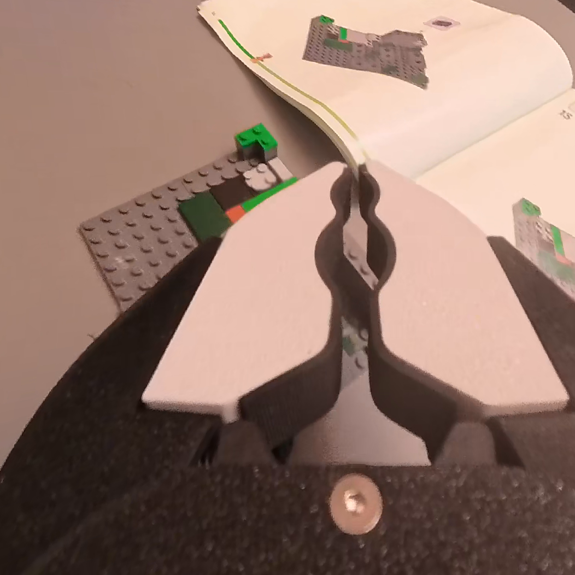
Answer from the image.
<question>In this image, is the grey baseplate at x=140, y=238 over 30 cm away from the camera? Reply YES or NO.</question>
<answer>NO.</answer>
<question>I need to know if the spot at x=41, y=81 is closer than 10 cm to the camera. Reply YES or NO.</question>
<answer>NO.</answer>
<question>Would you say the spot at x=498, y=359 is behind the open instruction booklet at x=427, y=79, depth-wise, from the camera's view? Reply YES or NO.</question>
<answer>NO.</answer>
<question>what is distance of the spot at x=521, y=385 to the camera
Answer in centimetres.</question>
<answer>The camera is 6.6 cm from the spot at x=521, y=385.</answer>
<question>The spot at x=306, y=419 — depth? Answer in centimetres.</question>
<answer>8.2 cm.</answer>
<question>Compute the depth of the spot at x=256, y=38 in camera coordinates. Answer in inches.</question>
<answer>I'd say 10.4 in.</answer>
